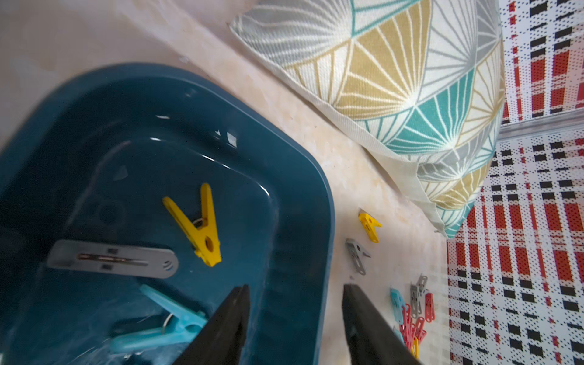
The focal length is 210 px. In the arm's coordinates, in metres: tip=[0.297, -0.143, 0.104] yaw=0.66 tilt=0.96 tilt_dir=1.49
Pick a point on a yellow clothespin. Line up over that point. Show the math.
Yellow clothespin: pixel (203, 237)
Spot straight below the gripper: (215, 267)
Offset right in the picture ≈ -0.014 m
Offset up in the picture ≈ 0.022 m
Picture right, in the arm's axes = (cos(yaw), sin(yaw)) = (cos(0.66), sin(0.66)) = (0.790, 0.613)
Picture up, in the arm's axes = (-sin(yaw), cos(yaw)) = (-0.613, 0.790)
Move = offset right × picture right + offset up × picture up = -0.014 × (0.790, 0.613) + 0.022 × (-0.613, 0.790) = (-0.025, 0.009) m
New position = tip + move = (0.297, -0.143) + (-0.025, 0.009) = (0.272, -0.134) m
Distance to move = √((-0.025)² + 0.009²) = 0.027 m
Already lined up (within 0.02 m)? 0.027 ≥ 0.02, so no
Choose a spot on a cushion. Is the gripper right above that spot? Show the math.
Cushion: pixel (396, 66)
Spot straight below the gripper: (215, 267)
Offset right in the picture ≈ 0.073 m
Offset up in the picture ≈ 0.135 m
Picture right, in the arm's axes = (cos(yaw), sin(yaw)) = (cos(0.66), sin(0.66)) = (0.790, 0.613)
Picture up, in the arm's axes = (-sin(yaw), cos(yaw)) = (-0.613, 0.790)
Move = offset right × picture right + offset up × picture up = 0.073 × (0.790, 0.613) + 0.135 × (-0.613, 0.790) = (-0.025, 0.151) m
New position = tip + move = (0.297, -0.143) + (-0.025, 0.151) = (0.272, 0.008) m
Distance to move = √((-0.025)² + 0.151²) = 0.153 m
Lined up (within 0.02 m)? 0.153 ≥ 0.02, so no
